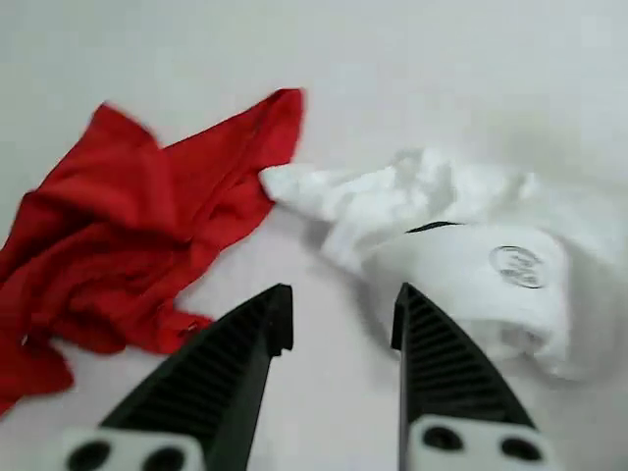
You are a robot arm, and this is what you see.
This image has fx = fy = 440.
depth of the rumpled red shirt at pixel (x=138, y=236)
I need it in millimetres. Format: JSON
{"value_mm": 328}
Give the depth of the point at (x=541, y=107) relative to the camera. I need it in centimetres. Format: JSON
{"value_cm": 31.1}
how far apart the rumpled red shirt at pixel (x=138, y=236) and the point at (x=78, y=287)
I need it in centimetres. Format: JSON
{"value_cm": 5.4}
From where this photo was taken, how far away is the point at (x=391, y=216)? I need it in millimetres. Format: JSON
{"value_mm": 317}
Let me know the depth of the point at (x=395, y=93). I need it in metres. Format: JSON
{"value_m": 0.330}
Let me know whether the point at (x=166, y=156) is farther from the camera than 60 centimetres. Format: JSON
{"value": false}
